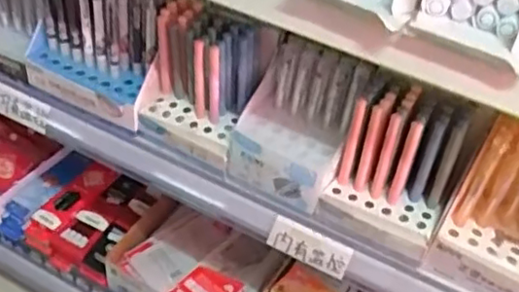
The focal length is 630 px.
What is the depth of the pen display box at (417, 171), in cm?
62.7
